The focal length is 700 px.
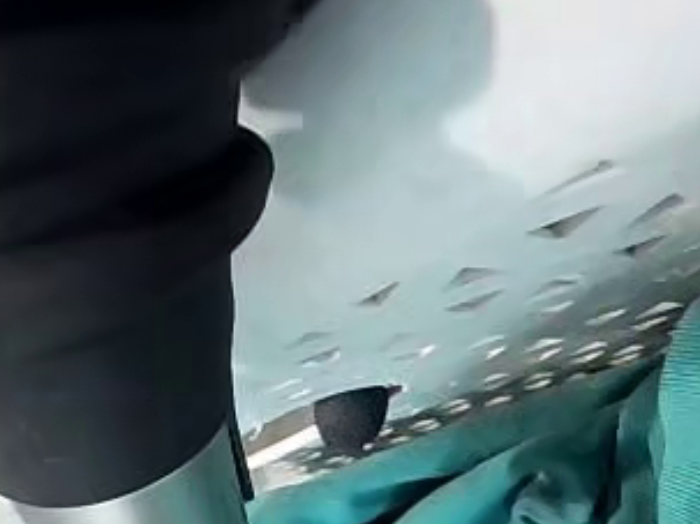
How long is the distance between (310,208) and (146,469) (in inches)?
1.35

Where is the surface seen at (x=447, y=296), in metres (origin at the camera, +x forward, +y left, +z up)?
(0.102, -0.014, -0.005)

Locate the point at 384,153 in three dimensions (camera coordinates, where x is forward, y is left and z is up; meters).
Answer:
(0.077, -0.003, 0.011)

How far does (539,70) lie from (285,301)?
0.131 ft

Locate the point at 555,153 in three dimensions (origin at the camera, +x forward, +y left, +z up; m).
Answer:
(0.082, -0.022, 0.011)

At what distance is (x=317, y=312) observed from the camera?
96mm

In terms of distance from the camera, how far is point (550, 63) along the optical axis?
0.239 ft

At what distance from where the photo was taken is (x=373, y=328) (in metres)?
0.104

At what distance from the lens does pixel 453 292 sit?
0.101 m

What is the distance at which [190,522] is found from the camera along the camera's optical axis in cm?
6.9

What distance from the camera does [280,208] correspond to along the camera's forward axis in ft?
0.262

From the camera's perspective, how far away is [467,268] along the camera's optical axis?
0.096m

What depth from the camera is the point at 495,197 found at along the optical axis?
0.281ft

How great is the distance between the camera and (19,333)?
5.1 cm

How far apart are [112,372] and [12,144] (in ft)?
0.066

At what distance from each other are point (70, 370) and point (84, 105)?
2.1cm
